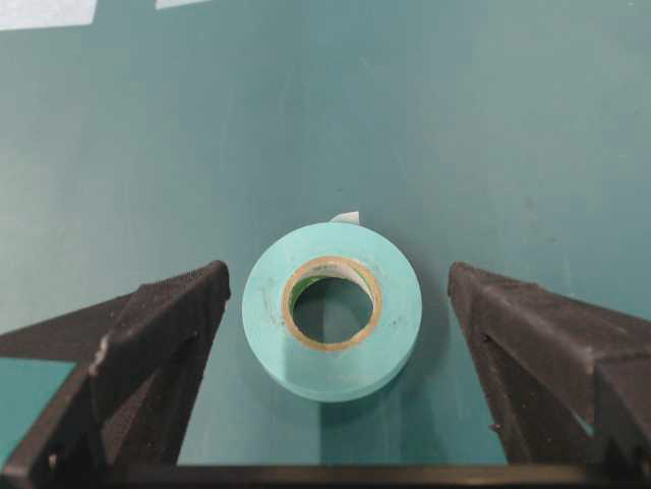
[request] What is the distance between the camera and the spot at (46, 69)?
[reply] 25.8 centimetres
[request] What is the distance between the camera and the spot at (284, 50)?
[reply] 25.3 centimetres
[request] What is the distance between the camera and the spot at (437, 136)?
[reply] 23.2 centimetres
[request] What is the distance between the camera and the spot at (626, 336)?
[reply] 9.7 centimetres
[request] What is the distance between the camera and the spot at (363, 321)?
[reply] 20.5 centimetres
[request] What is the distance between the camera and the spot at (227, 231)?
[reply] 22.2 centimetres
